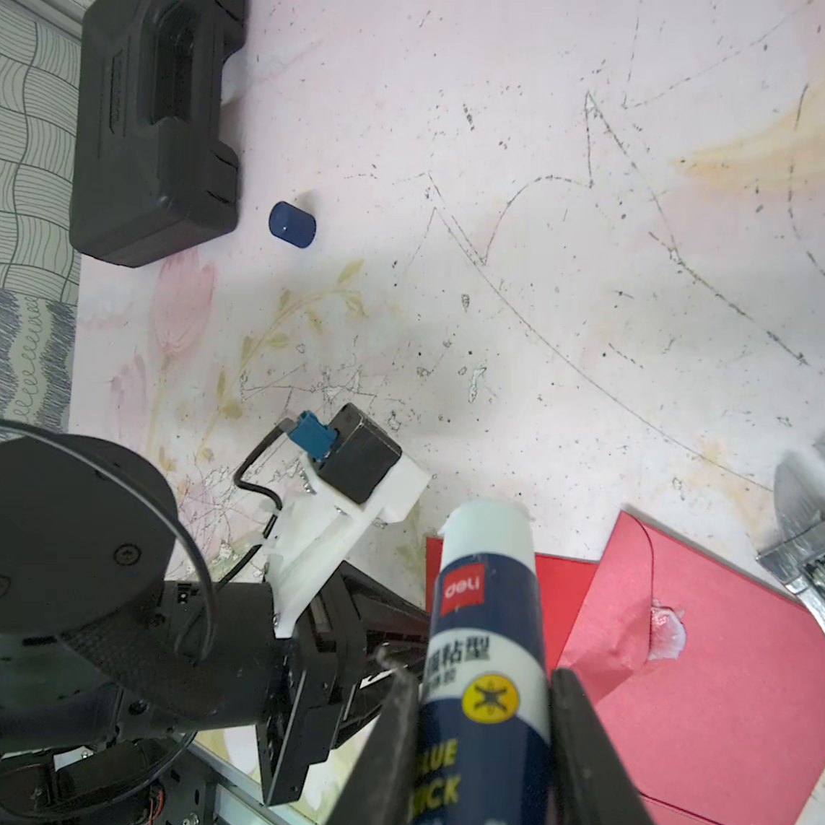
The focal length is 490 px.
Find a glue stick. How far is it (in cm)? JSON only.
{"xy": [477, 810], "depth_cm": 6.5}
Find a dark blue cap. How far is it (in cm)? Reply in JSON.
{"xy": [289, 221], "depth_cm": 35.8}
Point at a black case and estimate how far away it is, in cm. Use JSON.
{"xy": [154, 190], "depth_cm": 38.2}
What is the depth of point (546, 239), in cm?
27.2
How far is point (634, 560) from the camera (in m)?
0.23
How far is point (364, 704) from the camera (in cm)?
24.4
